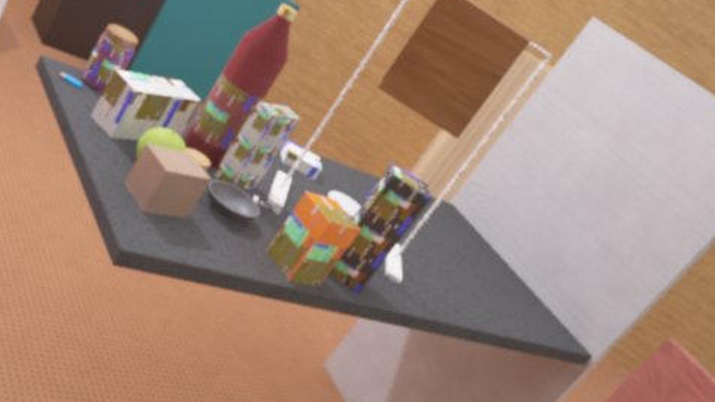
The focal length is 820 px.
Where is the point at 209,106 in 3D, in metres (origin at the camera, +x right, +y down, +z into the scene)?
(-0.263, -0.169, 1.459)

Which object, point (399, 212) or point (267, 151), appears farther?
point (267, 151)

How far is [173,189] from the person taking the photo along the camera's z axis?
120.7cm

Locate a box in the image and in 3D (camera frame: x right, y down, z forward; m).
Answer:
(144, 105), at (-0.356, -0.161, 1.353)

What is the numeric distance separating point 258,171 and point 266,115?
0.126 meters

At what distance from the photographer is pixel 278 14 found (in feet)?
4.668

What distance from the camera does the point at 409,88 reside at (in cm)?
150.3

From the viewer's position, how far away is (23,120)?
2.599 meters

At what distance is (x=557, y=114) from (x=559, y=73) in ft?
0.346

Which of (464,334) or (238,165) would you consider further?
(464,334)

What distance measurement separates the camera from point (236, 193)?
141.0 centimetres

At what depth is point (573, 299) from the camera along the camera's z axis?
6.391ft

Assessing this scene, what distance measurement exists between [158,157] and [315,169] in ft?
1.970

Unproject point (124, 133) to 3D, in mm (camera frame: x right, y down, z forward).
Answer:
(-393, -115, 1363)

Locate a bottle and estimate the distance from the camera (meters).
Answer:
[241, 87], 1.433 meters

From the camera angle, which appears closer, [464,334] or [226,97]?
[226,97]

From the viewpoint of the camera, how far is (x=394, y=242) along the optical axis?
1381 mm

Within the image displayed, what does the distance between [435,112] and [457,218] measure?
0.694 meters

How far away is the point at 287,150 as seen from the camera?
1754 mm
